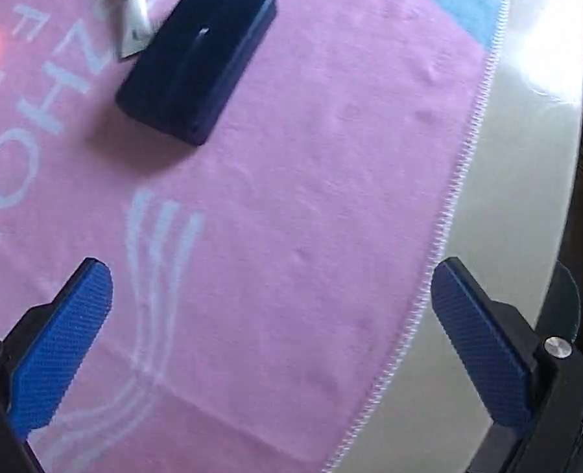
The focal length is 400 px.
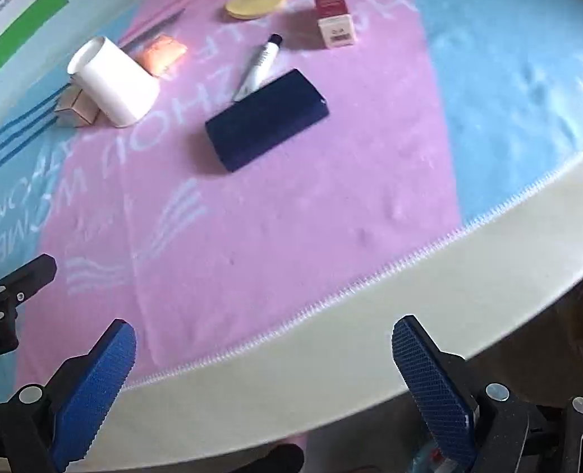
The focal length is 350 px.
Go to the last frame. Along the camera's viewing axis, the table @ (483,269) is 7.6 in out.
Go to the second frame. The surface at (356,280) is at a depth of 8.4 in.
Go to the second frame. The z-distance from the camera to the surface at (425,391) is 3.5 in.
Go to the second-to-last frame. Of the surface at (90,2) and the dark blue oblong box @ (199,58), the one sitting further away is the surface at (90,2).
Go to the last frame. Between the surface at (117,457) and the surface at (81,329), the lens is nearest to the surface at (117,457).
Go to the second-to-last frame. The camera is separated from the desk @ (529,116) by 7.6 in.
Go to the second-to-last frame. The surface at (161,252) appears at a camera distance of 7.1 in.
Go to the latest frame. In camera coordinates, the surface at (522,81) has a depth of 8.6 in.
